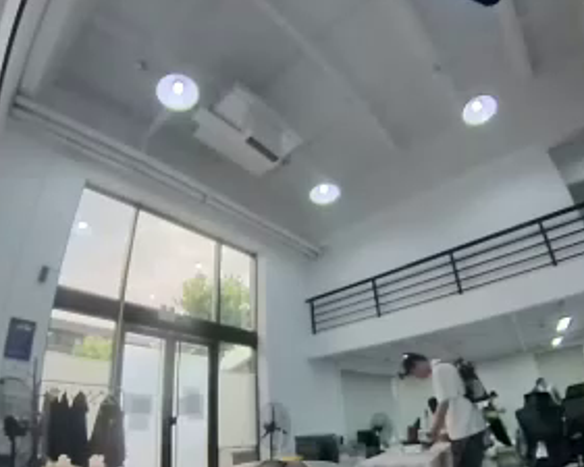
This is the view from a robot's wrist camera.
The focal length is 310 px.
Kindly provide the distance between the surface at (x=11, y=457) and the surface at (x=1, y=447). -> 64 cm
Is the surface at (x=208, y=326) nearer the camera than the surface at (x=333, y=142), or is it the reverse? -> The surface at (x=208, y=326)
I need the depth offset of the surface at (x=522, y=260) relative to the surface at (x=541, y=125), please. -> -66 cm
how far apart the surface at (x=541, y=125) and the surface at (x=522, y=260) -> 260 cm
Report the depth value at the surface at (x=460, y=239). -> 499 cm
